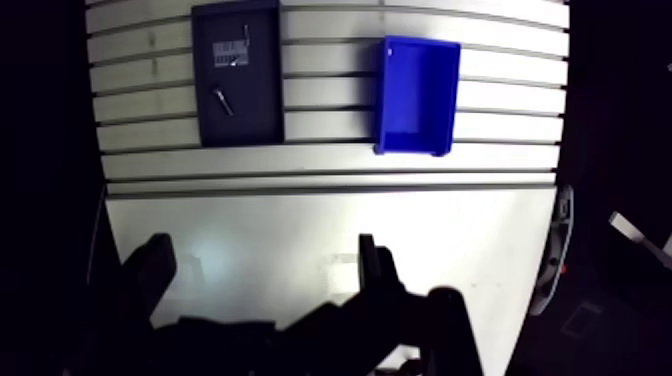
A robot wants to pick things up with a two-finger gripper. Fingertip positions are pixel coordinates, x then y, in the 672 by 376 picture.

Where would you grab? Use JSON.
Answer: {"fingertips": [[428, 106], [461, 107]]}

